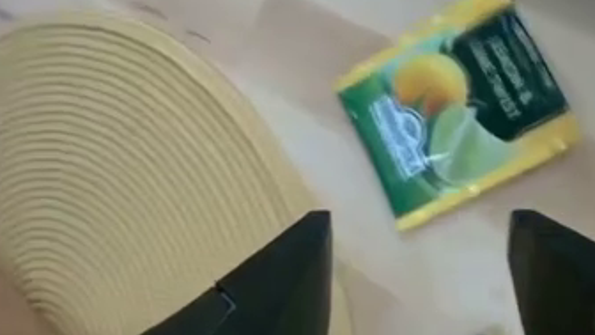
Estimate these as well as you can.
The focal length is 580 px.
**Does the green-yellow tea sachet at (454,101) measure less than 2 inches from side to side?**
Nope

